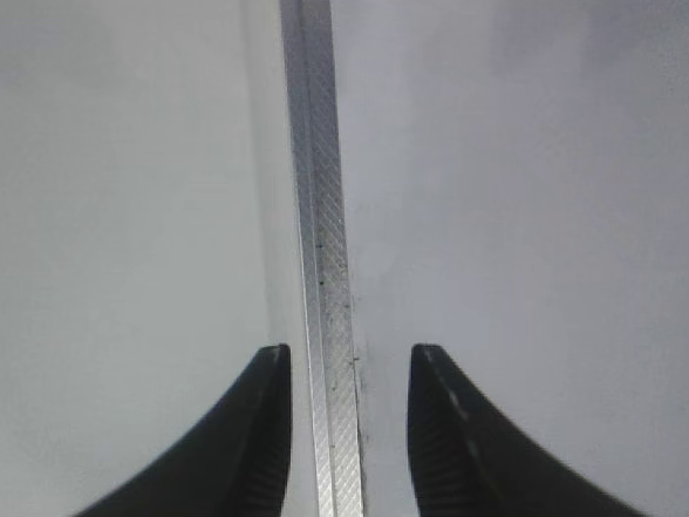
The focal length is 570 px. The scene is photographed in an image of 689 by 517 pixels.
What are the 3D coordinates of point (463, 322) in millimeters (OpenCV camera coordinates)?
(48, 26, 233)

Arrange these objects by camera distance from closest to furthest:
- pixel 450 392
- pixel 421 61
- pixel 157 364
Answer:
1. pixel 450 392
2. pixel 421 61
3. pixel 157 364

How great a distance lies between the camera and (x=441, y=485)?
0.093 m

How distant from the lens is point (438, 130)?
0.724 ft

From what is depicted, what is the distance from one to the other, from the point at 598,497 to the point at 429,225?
162 mm

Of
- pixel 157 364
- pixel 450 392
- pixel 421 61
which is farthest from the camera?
pixel 157 364

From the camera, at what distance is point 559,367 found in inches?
9.29

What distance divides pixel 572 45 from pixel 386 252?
0.343 feet

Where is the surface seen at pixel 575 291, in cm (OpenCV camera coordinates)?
(9.1, 1.3, 23.1)

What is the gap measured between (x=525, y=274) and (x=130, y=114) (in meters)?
0.167

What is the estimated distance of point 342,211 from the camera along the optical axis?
226 mm

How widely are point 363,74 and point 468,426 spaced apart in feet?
0.530

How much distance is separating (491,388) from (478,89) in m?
0.119

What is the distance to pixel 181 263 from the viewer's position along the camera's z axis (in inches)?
9.16

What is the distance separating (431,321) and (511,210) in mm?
54

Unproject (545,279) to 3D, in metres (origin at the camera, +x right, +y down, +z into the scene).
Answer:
(0.079, 0.008, 0.230)

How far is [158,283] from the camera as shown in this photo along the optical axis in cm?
23.4

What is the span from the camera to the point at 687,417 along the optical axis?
239mm

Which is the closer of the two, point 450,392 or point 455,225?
point 450,392

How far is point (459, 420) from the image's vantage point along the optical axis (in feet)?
0.290

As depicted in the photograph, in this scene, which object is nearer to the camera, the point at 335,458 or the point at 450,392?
the point at 450,392

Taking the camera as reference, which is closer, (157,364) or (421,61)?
(421,61)

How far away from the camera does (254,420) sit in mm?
87
